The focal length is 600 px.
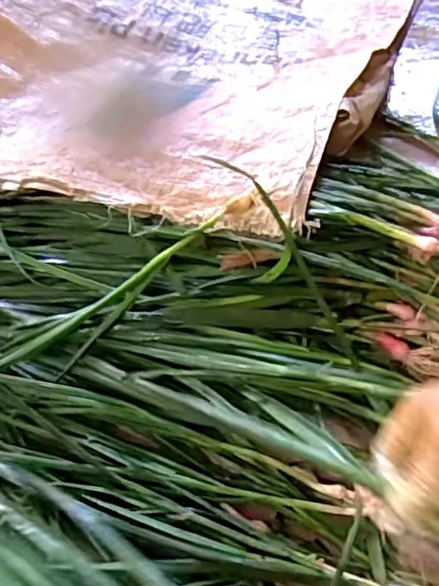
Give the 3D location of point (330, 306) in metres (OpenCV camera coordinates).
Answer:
(0.100, 0.012, 0.528)

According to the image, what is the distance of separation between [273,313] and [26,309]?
242 mm

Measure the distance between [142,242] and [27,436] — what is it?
19.7 cm

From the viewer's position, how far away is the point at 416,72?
2.570 ft

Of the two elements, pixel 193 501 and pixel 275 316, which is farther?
pixel 275 316

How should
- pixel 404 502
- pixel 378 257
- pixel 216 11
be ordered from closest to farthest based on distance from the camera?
pixel 404 502 → pixel 378 257 → pixel 216 11

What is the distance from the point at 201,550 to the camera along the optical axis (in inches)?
17.66

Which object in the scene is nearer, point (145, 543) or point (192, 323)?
point (145, 543)

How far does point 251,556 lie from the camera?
441mm

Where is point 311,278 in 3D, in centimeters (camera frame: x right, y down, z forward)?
(8.3, -1.3, 52.6)

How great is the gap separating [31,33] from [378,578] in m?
0.78

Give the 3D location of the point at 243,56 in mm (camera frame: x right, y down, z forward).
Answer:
(35, -323, 808)

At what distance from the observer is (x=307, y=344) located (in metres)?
0.53

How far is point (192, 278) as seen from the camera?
21.22 inches

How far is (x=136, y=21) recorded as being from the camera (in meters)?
0.86

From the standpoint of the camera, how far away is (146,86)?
2.566 ft

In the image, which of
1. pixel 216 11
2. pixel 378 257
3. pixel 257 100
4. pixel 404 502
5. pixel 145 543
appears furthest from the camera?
pixel 216 11

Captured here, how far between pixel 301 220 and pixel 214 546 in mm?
266

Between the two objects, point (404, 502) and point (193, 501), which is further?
point (193, 501)

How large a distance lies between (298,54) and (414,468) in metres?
0.62

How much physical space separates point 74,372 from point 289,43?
548mm

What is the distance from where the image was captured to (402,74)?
78.8 cm

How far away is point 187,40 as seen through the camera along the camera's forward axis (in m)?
0.85
